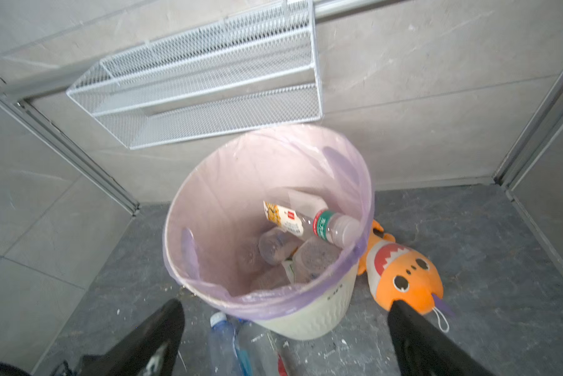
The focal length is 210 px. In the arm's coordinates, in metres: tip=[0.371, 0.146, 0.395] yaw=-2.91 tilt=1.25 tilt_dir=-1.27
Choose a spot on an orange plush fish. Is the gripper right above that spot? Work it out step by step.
Orange plush fish: pixel (403, 276)
Spot straight below the gripper: below the picture
Error right in the picture ~ 0.138 m
Error up in the picture ~ 0.112 m
Picture right, in the arm's axes = (cos(yaw), sin(yaw)) = (cos(-2.91), sin(-2.91)) = (-0.973, -0.230)
Picture up, in the arm's axes = (-sin(yaw), cos(yaw)) = (0.230, -0.973)
Move = error right * picture right + error up * picture up = 0.138 * (-0.973, -0.230) + 0.112 * (0.230, -0.973) = (-0.109, -0.141) m
Target = tip + move = (0.371, 0.146) + (-0.109, -0.141) = (0.262, 0.005) m
Distance to move = sqrt((-0.109)**2 + (-0.141)**2) = 0.178 m
Lined up (within 0.02 m)? 0.178 >= 0.02, so no
